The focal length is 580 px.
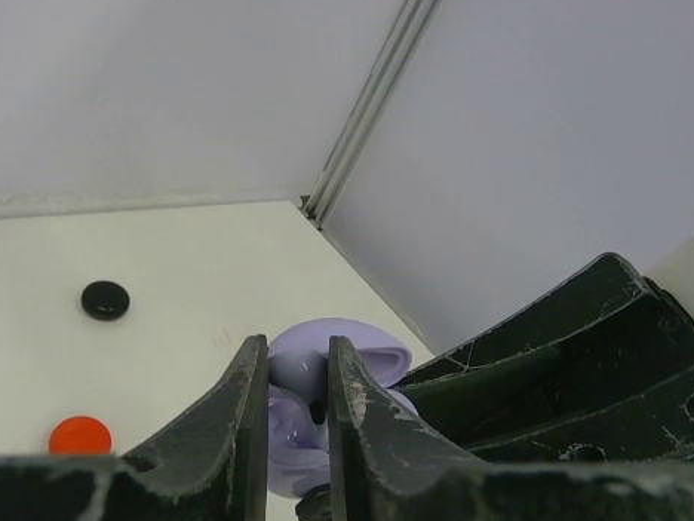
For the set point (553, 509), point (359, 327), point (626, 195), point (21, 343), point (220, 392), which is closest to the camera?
point (553, 509)

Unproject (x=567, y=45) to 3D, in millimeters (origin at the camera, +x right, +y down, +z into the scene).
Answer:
(261, -255, 708)

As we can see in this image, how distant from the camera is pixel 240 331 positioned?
66.3cm

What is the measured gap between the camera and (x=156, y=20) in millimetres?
600

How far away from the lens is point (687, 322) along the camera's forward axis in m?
0.181

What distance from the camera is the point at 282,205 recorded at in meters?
0.929

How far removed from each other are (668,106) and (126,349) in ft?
2.059

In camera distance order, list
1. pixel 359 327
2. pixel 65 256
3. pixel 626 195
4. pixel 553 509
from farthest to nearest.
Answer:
pixel 626 195 → pixel 65 256 → pixel 359 327 → pixel 553 509

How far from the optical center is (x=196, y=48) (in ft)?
2.147

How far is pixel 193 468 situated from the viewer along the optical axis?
0.230 feet

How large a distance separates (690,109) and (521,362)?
0.574 metres

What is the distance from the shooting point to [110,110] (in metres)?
0.636

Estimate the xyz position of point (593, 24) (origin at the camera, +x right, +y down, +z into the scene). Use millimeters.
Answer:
(283, -271, 686)

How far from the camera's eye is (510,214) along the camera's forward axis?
0.780 meters

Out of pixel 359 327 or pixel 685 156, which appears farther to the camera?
pixel 685 156

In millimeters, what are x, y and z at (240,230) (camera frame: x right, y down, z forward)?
(-152, -42, 822)

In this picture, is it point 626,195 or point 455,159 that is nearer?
point 626,195

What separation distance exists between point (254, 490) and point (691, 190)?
68.3 cm

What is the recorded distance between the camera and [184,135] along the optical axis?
28.72 inches

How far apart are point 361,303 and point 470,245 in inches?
6.85

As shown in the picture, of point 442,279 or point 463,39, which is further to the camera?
point 442,279

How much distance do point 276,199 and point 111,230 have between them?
0.302 metres

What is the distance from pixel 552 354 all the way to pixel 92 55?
1.848 ft
